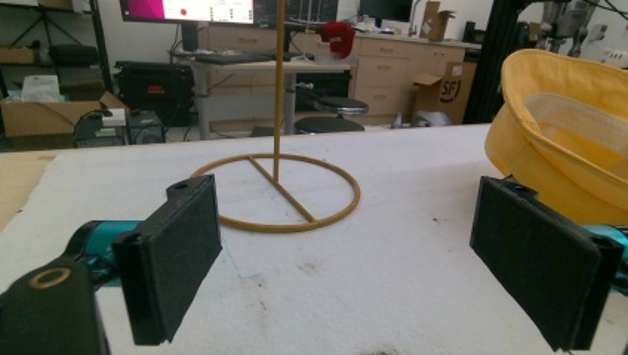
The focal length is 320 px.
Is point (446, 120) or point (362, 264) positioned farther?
point (446, 120)

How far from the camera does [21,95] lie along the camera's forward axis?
1923 mm

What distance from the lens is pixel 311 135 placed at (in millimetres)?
460

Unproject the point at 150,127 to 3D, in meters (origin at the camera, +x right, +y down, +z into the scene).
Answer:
(-0.758, -0.225, 1.491)

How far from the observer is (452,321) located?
0.167 m

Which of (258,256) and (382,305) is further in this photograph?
(258,256)

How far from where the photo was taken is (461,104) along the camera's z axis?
3.075 m

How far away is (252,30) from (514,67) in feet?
7.737

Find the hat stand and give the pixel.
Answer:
[277,172]

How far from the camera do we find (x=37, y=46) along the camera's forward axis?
2.420 m

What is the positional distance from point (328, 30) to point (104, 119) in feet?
3.892

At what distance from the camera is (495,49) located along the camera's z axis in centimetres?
148.9

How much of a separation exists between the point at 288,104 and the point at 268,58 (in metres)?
0.402

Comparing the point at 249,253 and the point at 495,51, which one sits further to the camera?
the point at 495,51

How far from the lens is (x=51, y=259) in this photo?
185mm

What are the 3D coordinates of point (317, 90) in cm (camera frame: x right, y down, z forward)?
(4.1, -70.7, 266.1)

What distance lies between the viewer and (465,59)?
10.684 ft

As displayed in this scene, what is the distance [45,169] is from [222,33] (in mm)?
2278
